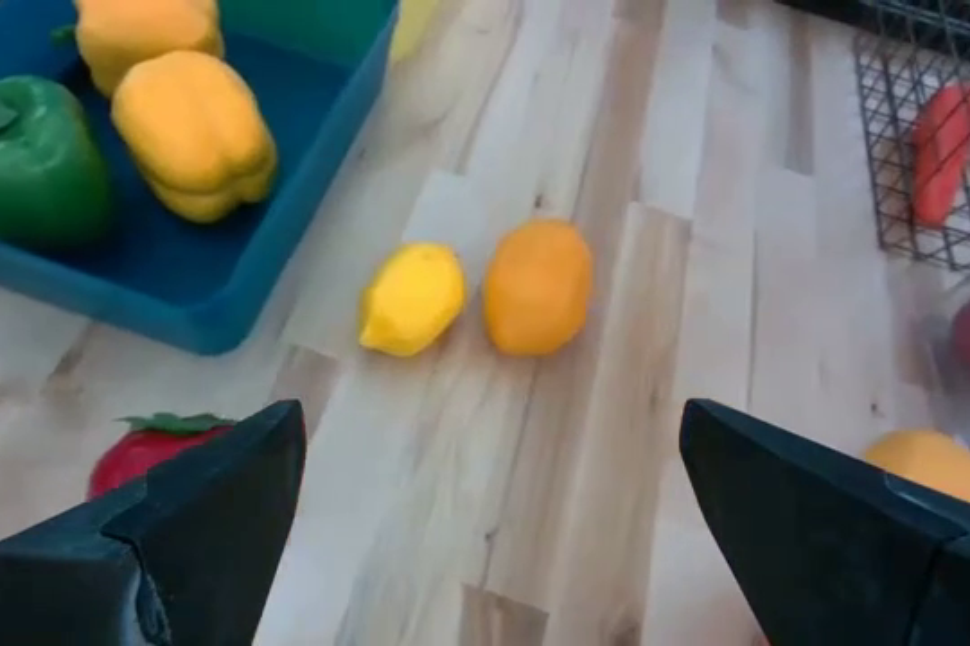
If you crop this photo a little at a time from the top edge, which of the yellow pepper at [185, 108] or the orange fruit at [539, 271] gets cut off first?
=> the yellow pepper
Taking image rows numbered from the top, is the row of the yellow pepper at [185, 108] minus the row of the yellow lemon at [417, 289] negative or positive?
=> negative
Which way, right or left in the camera's view, would the green pepper at [6, 153] move if kicked on the side turned away from the yellow pepper at [185, 108]?
=> right
If a bug swapped left and right in a detector, which object would it wrongly call the right one, the yellow lemon at [417, 289] or the green pepper at [6, 153]?
=> the green pepper
From the camera's view, which side of the orange fruit at [539, 271] should you push, right or left, to slide it toward the yellow pepper at [185, 108]?
=> right
